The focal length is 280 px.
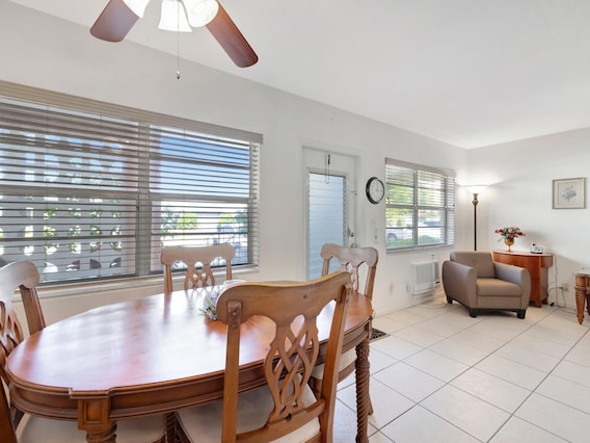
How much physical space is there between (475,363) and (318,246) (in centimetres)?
176

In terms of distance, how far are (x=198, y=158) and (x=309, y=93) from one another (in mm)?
1291

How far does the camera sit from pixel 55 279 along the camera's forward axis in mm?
1809

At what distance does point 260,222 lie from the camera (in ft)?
8.38

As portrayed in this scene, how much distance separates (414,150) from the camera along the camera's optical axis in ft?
13.1

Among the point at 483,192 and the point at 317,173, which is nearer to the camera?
the point at 317,173

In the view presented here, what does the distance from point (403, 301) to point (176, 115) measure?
349cm

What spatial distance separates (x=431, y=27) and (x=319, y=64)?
0.84 meters

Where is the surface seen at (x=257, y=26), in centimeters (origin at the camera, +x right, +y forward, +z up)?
(-24, 183, 127)

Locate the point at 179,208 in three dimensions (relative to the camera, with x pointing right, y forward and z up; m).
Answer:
(-0.91, 2.23, 0.10)

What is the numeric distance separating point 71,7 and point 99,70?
13.1 inches

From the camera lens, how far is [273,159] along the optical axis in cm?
264

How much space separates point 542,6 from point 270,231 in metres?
2.38

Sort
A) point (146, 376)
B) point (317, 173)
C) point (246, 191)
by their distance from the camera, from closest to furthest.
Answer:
point (146, 376) → point (246, 191) → point (317, 173)

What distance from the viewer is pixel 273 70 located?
2.36m

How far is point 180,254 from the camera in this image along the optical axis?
1.94 meters

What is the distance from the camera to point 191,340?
1110 millimetres

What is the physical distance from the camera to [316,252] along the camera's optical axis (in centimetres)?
306

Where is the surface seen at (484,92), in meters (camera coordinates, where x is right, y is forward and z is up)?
(1.87, 2.71, 1.27)

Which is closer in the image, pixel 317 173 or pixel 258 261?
pixel 258 261

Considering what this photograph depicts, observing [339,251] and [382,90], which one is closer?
[339,251]

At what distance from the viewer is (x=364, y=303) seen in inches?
62.1

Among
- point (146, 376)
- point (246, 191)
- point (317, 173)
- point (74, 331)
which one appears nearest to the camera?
point (146, 376)
